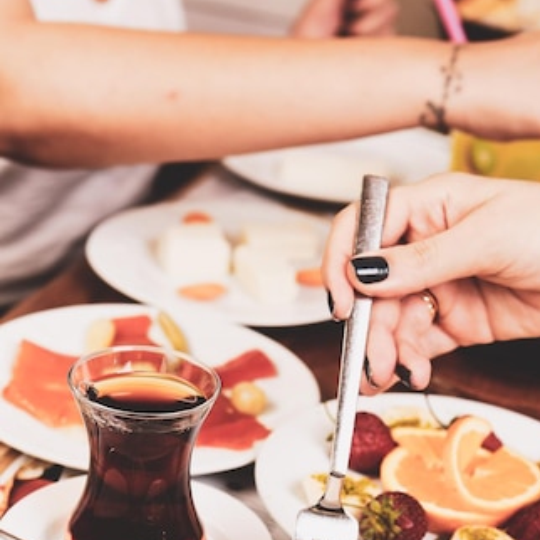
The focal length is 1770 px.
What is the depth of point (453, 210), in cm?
80.6
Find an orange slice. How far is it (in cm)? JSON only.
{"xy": [430, 490], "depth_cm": 79.3}
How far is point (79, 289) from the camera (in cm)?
98.6
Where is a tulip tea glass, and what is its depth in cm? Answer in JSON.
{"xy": [140, 465], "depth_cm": 70.6}
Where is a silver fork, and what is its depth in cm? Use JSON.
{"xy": [327, 512], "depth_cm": 70.5}
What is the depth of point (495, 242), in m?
0.790
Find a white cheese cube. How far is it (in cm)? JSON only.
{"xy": [284, 238], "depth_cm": 103.2}
